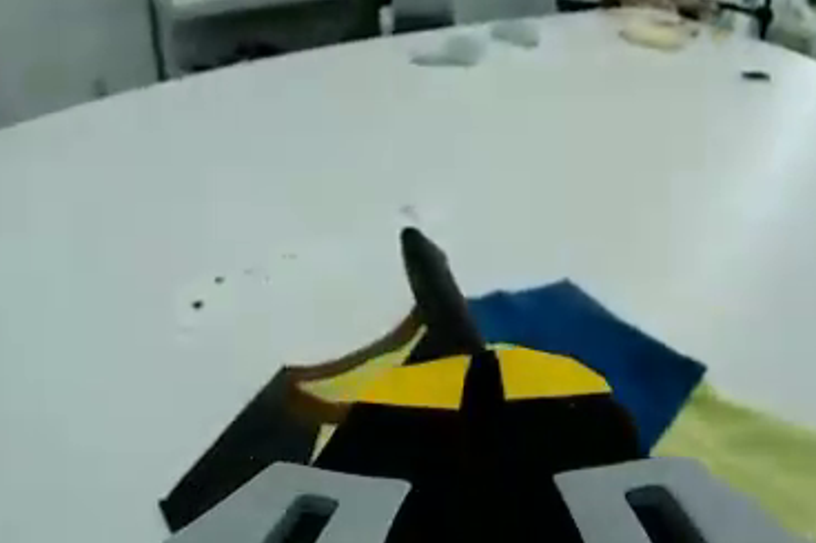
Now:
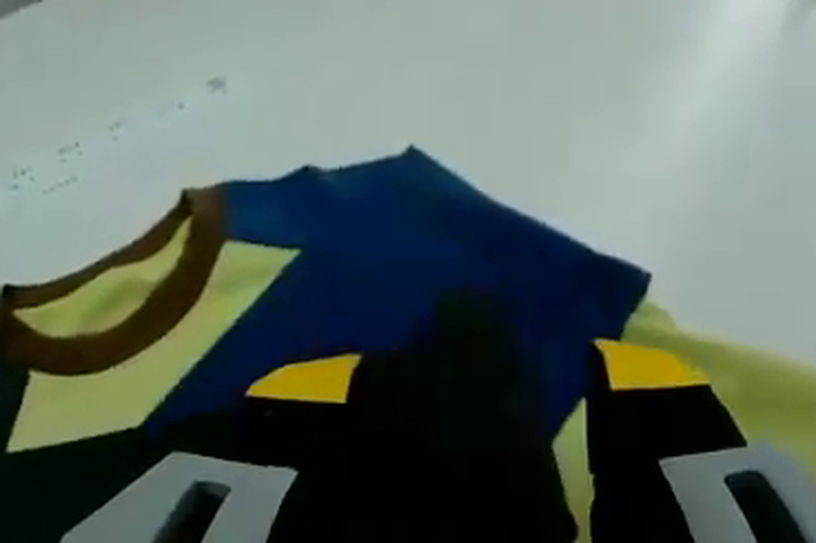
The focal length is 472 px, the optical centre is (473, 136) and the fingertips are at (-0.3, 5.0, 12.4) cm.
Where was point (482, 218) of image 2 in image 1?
[600, 325]
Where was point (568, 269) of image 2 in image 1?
[651, 364]
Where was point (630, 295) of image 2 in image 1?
[690, 383]
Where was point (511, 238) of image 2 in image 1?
[616, 340]
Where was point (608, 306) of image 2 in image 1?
[674, 392]
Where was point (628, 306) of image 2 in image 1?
[687, 391]
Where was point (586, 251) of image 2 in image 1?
[665, 350]
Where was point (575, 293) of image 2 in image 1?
[658, 378]
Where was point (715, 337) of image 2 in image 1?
[743, 404]
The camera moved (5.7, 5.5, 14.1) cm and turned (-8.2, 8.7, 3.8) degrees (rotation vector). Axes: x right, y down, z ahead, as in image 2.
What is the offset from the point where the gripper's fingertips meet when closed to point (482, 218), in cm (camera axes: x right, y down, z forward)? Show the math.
In image 1: (600, 325)
Lens distortion: too large to triangulate
Depth by eye: about 21.4 cm
Right of the camera = (x - centre x) * depth / focal length = (482 - 473) * 21.4 / 472 = 0.4 cm
Down from the camera = (y - centre y) * depth / focal length = (218 - 136) * 21.4 / 472 = 3.7 cm
From the fingertips = (right, down, depth) - fingertips = (0.4, 3.7, 21.4) - (-0.3, 5.0, 12.4) = (0.7, -1.3, 9.0) cm
Would closing now pinch that exact spot? no
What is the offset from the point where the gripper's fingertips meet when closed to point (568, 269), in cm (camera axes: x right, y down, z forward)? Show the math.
In image 1: (651, 364)
Lens distortion: too large to triangulate
Depth by eye: about 18.8 cm
Right of the camera: about 4.0 cm
Down from the camera: about 5.5 cm
From the fingertips = (right, down, depth) - fingertips = (4.0, 5.5, 18.8) - (-0.3, 5.0, 12.4) = (4.3, 0.5, 6.4) cm
Would closing now pinch that exact spot? no
